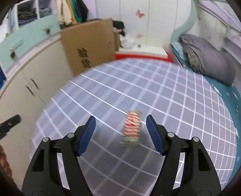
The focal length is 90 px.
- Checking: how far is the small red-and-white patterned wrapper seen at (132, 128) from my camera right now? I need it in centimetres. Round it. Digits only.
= 14
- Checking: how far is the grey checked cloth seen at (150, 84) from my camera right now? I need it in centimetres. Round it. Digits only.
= 22
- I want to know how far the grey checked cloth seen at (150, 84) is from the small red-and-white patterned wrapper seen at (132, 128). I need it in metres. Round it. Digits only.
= 0.12
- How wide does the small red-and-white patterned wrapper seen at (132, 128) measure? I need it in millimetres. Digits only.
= 26
